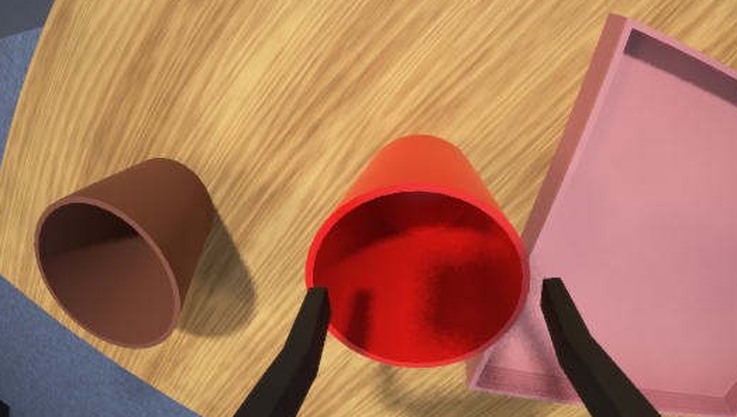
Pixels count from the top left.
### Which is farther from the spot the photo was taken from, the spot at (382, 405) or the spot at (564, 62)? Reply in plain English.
The spot at (382, 405).

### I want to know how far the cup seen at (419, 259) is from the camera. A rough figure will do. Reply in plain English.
Close to 253 mm.

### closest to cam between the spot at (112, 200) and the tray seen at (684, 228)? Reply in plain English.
It's the spot at (112, 200).

